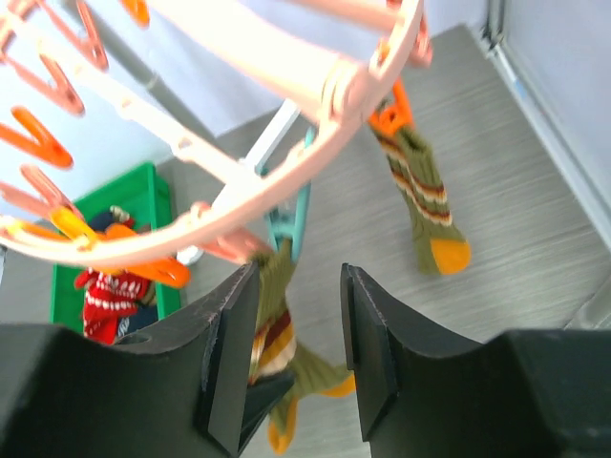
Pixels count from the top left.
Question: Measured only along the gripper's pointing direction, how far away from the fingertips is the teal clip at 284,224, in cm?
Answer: 5 centimeters from the fingertips.

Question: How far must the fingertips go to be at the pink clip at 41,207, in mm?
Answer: Around 204 millimeters to the pink clip at 41,207.

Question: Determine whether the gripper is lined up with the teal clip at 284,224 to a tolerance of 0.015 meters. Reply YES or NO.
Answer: NO

